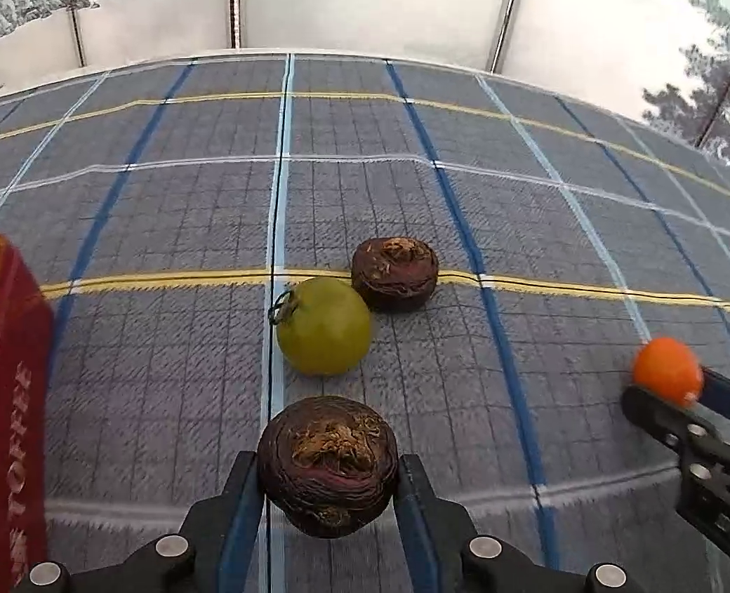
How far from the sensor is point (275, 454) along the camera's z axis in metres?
0.10

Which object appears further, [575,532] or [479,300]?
[479,300]

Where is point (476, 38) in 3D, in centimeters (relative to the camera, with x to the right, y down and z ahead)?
(22.3, -50.2, 70.6)

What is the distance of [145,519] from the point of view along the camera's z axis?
12.0cm

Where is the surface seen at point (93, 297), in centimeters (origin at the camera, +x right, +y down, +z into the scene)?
(-12.9, -0.3, 17.7)

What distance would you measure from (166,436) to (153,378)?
1.04 inches

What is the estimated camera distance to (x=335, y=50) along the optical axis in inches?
17.23

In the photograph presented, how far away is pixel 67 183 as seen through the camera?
235 millimetres

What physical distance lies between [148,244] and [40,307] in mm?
67

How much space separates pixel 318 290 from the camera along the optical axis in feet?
0.51

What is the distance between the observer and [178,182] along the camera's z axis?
0.24 metres

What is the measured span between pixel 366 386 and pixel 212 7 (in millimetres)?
812

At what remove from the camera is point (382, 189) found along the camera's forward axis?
0.838 feet

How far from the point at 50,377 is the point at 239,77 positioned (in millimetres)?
323

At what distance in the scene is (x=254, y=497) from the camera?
0.311 feet

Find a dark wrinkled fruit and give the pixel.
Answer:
[328, 474]

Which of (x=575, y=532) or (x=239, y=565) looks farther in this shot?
(x=575, y=532)

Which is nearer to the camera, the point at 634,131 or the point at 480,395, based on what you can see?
the point at 480,395
